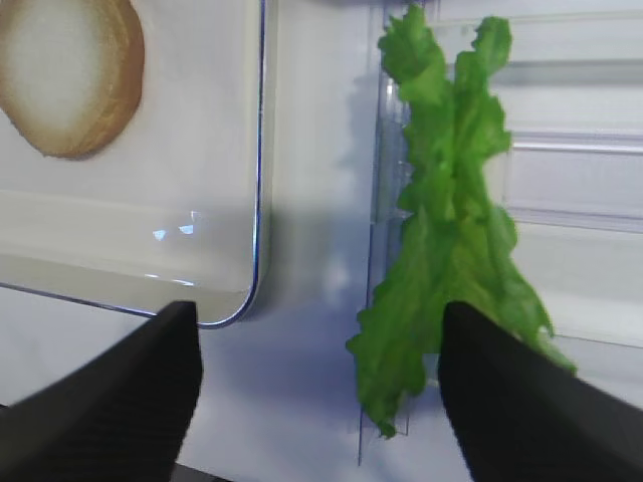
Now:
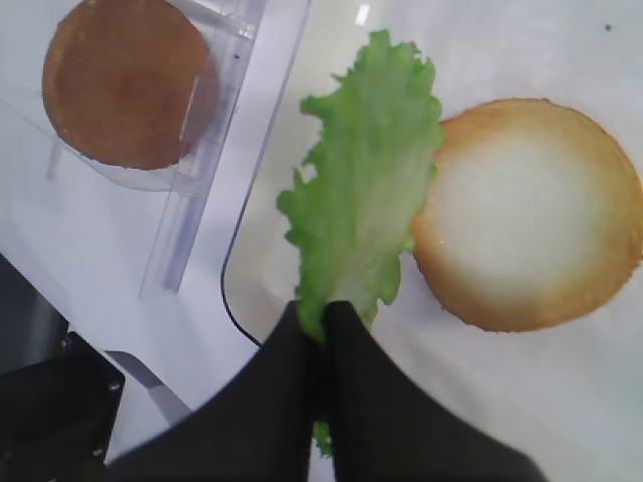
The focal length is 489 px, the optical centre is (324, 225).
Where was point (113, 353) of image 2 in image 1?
out of view
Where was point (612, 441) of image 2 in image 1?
[192, 199]
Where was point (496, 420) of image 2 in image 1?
[130, 233]
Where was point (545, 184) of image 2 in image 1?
[57, 19]
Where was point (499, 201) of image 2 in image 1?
[40, 48]
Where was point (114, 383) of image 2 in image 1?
out of view
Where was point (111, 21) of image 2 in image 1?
out of view
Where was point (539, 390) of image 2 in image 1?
[141, 190]
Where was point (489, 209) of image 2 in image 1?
[37, 58]
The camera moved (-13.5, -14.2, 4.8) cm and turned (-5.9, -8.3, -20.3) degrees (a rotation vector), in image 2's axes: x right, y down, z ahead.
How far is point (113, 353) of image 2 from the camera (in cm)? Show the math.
Same point in image 1: out of view, so can't triangulate
Depth by eye ≈ 39.4 cm
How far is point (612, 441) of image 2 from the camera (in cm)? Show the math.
Same point in image 1: (192, 199)
Lens distortion: small
Corrected for the turn = (192, 199) rotated by (5.9, 8.3, 20.3) degrees = (289, 119)
Shift in x = 289 − 612 = -323 px
Pixels from centre = 289 − 324 = -35 px
Depth = (focal length × move right − pixels from centre × move ahead) / shift = (489 × (-13.5) − (-35) × 4.8) / (-323) = (-6601.5 − (-168)) / (-323) = -6433.5 / (-323) = 19.9 cm
